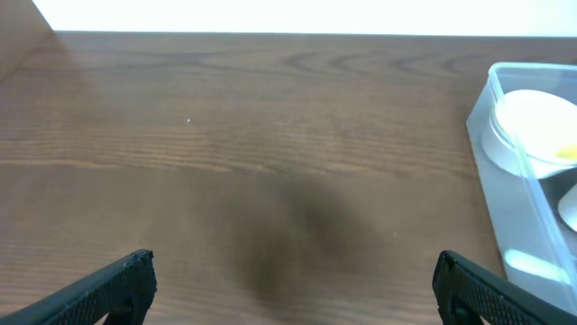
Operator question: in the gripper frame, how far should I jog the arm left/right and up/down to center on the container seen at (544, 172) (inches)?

You'd move 12.0 inches to the right and 3.6 inches down.

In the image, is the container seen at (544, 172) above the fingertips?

Yes.

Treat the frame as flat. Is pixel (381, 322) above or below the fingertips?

Pixel (381, 322) appears below the fingertips in the frame.

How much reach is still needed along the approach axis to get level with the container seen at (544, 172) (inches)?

Something like 9.3 inches.

